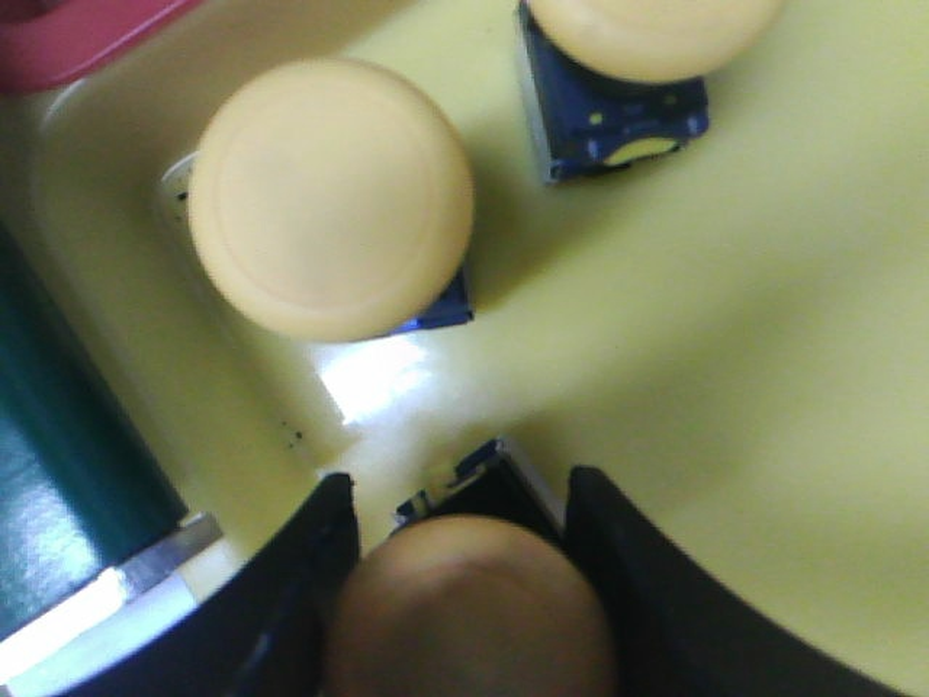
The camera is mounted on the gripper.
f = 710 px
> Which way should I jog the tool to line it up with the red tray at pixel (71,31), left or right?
Looks like left.
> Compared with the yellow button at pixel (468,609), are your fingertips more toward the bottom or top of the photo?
The fingertips are closer to the top edge than the yellow button at pixel (468,609).
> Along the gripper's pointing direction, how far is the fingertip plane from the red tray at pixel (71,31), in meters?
0.058 meters more.
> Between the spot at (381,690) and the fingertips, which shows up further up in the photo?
In the photo, the fingertips appear further up.
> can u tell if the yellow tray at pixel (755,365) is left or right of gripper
Should be right.
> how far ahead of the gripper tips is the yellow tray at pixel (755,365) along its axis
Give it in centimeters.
5.6 centimeters more.
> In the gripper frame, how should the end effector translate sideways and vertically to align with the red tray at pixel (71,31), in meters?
The alignment correction needed for the red tray at pixel (71,31) in the tool frame is 0.081 meters to the left and 0.077 meters up.
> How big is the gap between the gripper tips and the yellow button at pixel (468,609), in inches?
Around 1.3 inches to the yellow button at pixel (468,609).
